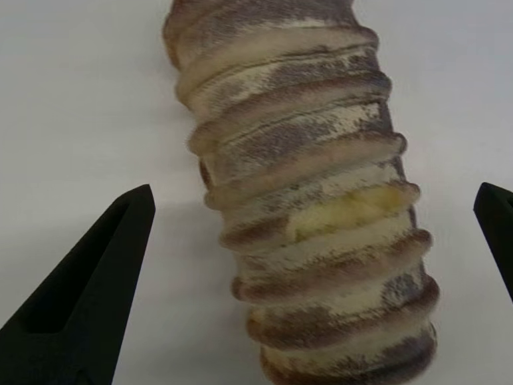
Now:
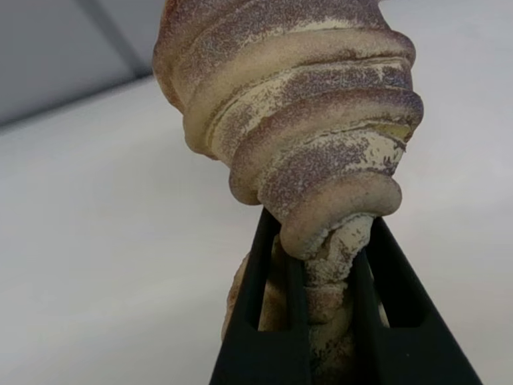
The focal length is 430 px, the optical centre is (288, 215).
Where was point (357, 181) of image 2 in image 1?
moved
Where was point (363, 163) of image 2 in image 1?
moved
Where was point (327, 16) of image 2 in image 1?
moved
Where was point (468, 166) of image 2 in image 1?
out of view
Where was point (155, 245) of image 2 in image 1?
hidden
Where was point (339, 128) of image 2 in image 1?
moved
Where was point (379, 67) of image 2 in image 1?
moved
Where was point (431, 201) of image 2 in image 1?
out of view
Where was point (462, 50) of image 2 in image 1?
out of view
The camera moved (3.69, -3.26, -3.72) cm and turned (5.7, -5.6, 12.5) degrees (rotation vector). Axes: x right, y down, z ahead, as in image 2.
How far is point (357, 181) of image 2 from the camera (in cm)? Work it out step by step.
In image 1: it moved, so can't triangulate
Depth by eye ≈ 8.4 cm
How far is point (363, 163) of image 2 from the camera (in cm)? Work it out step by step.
In image 1: it moved, so can't triangulate
Depth by eye ≈ 8.7 cm
